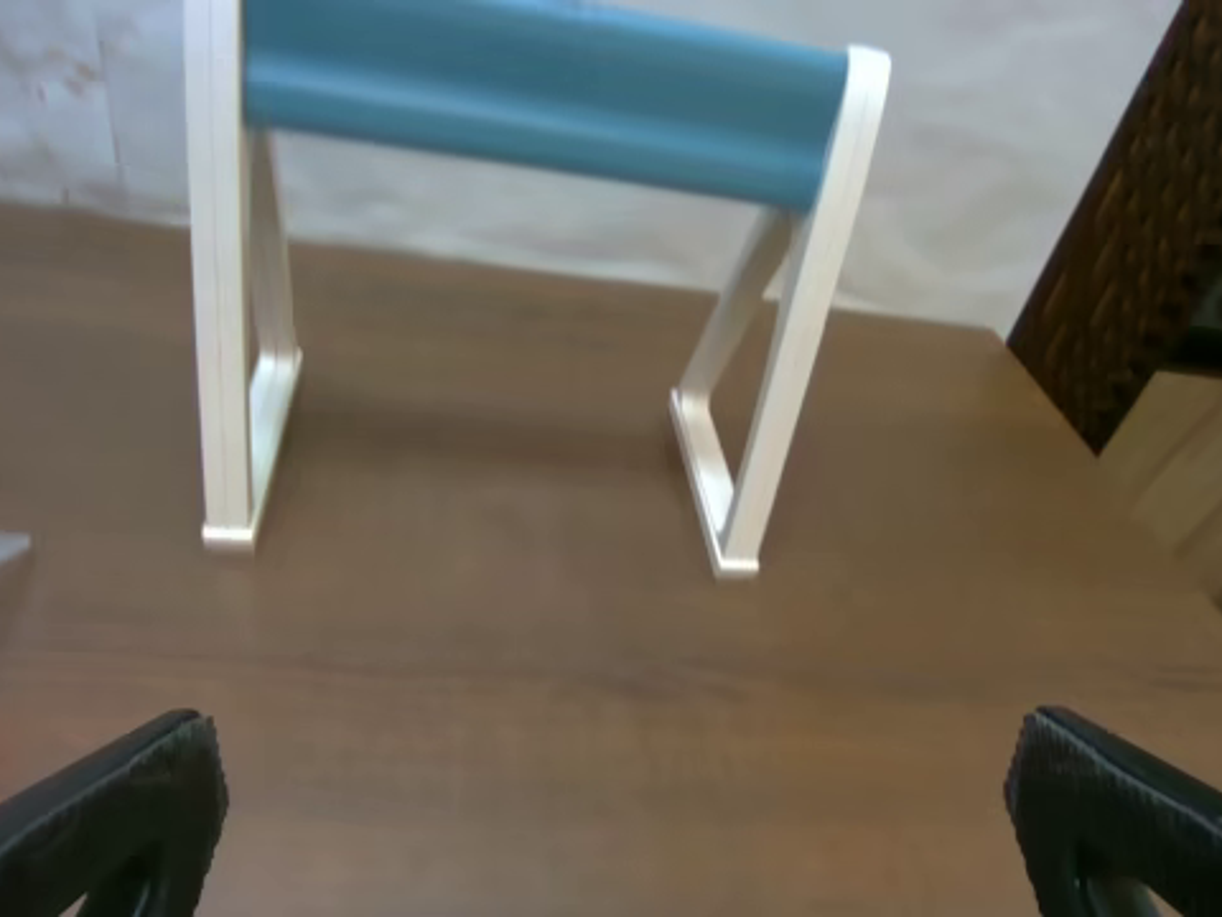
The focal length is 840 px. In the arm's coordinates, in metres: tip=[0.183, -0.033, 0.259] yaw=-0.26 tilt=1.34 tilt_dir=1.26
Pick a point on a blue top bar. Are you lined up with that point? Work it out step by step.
Blue top bar: at (546, 90)
Where the gripper would land, going straight down: below the picture
Offset right in the picture ~ -0.030 m
Offset up in the picture ~ 0.326 m
Picture right, in the arm's axes = (cos(yaw), sin(yaw)) = (cos(-0.26), sin(-0.26)) = (0.966, -0.257)
Picture up, in the arm's axes = (-sin(yaw), cos(yaw)) = (0.257, 0.966)
Move = offset right * picture right + offset up * picture up = -0.030 * (0.966, -0.257) + 0.326 * (0.257, 0.966) = (0.055, 0.323) m
Target = tip + move = (0.183, -0.033) + (0.055, 0.323) = (0.238, 0.290) m
Length of the move = sqrt(0.055**2 + 0.323**2) = 0.328 m
Lined up (within 0.02 m)? 0.328 >= 0.02, so no
